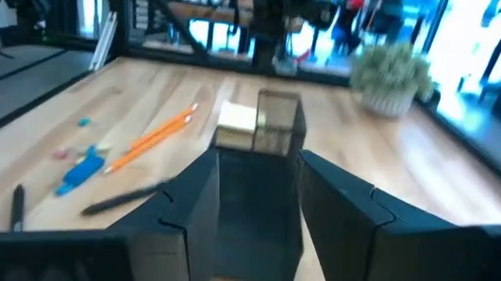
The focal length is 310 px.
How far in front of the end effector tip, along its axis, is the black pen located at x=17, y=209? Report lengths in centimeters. about 14.4 cm
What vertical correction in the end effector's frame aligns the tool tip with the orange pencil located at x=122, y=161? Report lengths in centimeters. 13.9 cm down
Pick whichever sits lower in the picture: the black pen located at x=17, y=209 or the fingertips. the black pen located at x=17, y=209
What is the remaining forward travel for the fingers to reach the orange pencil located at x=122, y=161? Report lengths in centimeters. about 24.4 cm
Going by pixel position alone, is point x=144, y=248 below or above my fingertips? below
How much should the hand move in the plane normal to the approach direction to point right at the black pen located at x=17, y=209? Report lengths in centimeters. 22.1 cm to the left, 13.5 cm down
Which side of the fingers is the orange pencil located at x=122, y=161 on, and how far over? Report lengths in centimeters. 15.4 cm to the left
